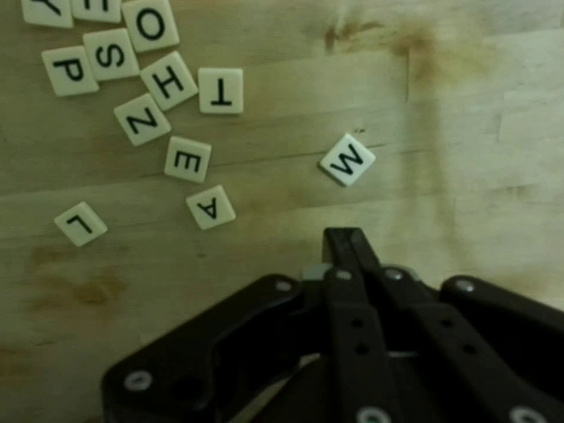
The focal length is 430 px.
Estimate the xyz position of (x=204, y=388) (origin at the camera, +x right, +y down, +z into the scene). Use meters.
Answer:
(-0.016, 0.035, 0.086)

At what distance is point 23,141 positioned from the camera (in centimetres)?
19.2

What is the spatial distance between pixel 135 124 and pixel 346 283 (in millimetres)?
119

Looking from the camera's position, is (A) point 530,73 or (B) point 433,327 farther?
(A) point 530,73

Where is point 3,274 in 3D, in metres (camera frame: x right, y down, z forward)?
(-0.149, 0.034, 0.224)

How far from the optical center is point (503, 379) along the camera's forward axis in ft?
0.259

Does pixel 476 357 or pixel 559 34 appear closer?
pixel 476 357

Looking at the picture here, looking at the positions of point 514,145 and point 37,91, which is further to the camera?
point 514,145

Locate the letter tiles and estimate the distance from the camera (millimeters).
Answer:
(110, 54), 173 millimeters

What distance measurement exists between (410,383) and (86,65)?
0.167 metres

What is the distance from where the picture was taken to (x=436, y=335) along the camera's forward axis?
0.309ft

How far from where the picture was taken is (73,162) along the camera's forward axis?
19.8 cm

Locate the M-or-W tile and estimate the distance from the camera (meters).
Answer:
(347, 160), 0.199 meters

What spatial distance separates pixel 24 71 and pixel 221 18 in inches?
3.41

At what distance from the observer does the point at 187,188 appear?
0.206 m

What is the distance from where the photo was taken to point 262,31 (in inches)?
6.91

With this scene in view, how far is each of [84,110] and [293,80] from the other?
0.092 metres

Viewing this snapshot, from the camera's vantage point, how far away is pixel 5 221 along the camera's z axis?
0.210 metres

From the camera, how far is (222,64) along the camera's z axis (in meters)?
0.181
